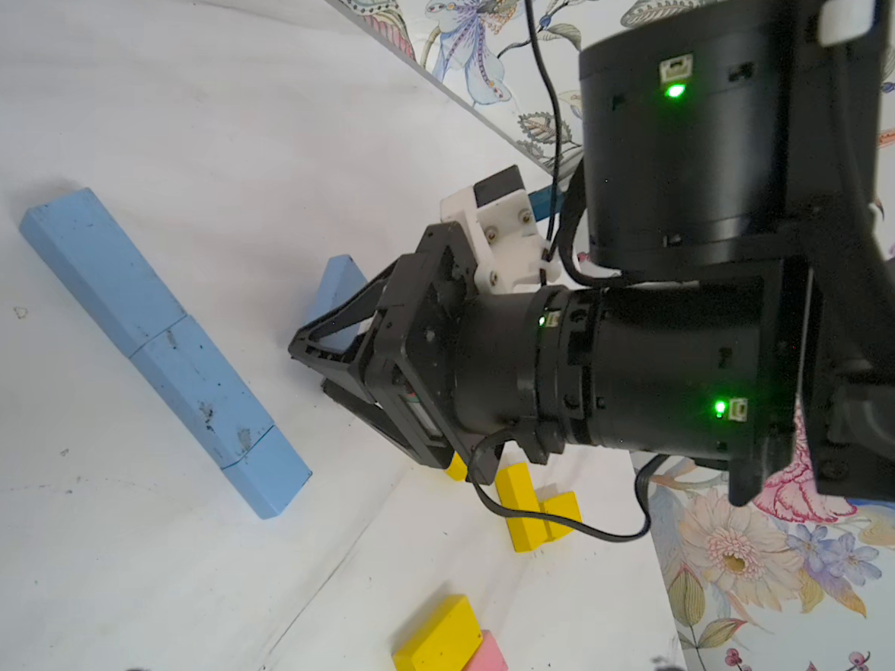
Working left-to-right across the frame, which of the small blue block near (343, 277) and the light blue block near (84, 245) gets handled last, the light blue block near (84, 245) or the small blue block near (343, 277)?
The small blue block
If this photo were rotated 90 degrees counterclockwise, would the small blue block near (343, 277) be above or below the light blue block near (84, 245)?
Above
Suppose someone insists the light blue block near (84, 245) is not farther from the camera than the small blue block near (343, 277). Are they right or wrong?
Right
